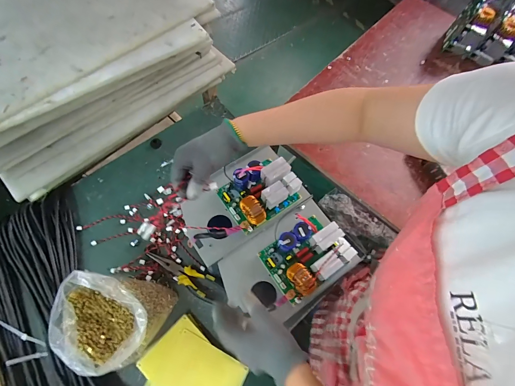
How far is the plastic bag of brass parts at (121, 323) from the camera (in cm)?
51.4
